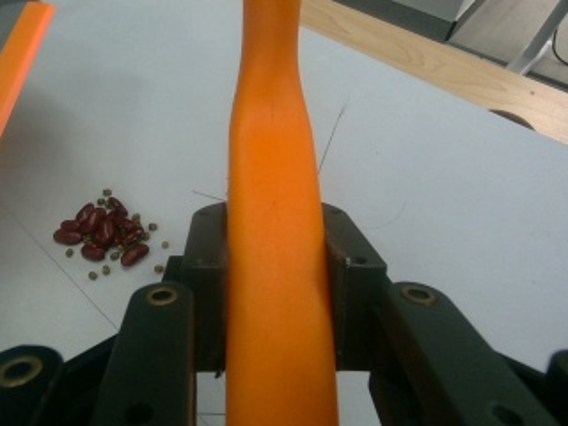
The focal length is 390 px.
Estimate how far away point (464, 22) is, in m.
1.584
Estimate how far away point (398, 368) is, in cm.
6.6
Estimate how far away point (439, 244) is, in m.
0.230
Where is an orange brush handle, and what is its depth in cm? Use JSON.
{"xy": [281, 347], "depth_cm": 7.6}
